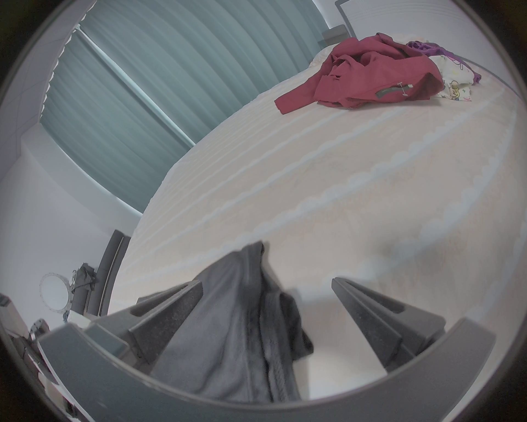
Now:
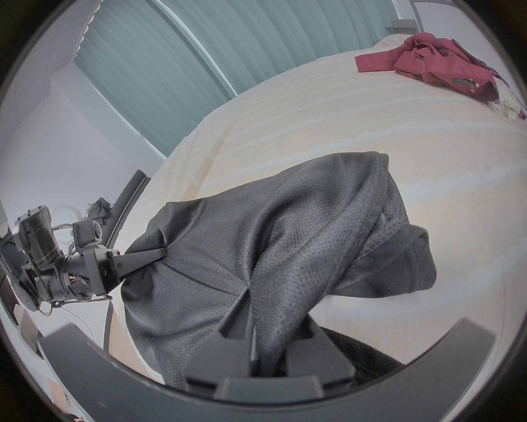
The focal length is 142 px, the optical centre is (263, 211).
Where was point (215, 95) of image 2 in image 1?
[174, 147]
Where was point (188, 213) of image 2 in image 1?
hidden
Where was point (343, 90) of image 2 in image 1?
[260, 151]
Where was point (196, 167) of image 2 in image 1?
[155, 247]
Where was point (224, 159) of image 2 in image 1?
[170, 245]
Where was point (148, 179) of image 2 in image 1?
[127, 238]
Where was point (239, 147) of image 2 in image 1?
[180, 232]
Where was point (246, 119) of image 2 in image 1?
[189, 191]
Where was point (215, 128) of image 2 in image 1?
[170, 195]
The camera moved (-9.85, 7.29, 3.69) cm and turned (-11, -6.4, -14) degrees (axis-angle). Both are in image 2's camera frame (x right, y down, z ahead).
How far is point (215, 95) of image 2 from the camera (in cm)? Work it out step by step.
In image 1: (174, 147)
Lens distortion: too large to triangulate
Depth by eye ≈ 118.9 cm
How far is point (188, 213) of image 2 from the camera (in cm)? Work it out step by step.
In image 1: hidden, so can't triangulate
Depth by eye ≈ 20.8 cm
